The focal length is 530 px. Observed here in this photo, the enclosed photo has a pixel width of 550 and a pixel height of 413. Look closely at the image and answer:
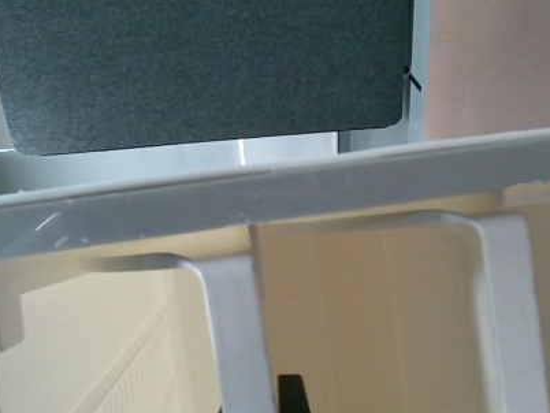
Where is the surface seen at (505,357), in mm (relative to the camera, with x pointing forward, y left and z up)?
(127, -57, -37)

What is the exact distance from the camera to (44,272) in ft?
0.489

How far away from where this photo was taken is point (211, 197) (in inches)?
4.59

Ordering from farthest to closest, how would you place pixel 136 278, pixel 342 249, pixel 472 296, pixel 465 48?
1. pixel 465 48
2. pixel 136 278
3. pixel 342 249
4. pixel 472 296

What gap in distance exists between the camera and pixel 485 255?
0.127 meters

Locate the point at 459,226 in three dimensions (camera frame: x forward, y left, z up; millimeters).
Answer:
(129, -46, -5)

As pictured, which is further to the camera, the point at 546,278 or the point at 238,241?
the point at 546,278

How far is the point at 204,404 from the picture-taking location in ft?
1.078

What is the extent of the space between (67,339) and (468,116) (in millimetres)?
414

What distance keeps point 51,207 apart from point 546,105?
35.1 centimetres

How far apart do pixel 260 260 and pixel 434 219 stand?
44 millimetres

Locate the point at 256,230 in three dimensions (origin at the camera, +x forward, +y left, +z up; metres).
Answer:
(0.124, 0.004, -0.006)

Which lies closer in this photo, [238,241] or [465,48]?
[238,241]

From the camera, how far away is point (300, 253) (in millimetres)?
215

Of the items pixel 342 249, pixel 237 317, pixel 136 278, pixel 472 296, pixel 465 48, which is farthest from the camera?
pixel 465 48

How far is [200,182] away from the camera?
11.7 centimetres

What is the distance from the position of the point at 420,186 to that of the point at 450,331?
0.064 m

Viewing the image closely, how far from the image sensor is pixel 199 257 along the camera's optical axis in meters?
0.121

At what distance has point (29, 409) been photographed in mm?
149

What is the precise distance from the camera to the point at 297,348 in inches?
8.65

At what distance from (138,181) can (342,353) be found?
13.5 centimetres

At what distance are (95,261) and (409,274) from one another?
4.37 inches
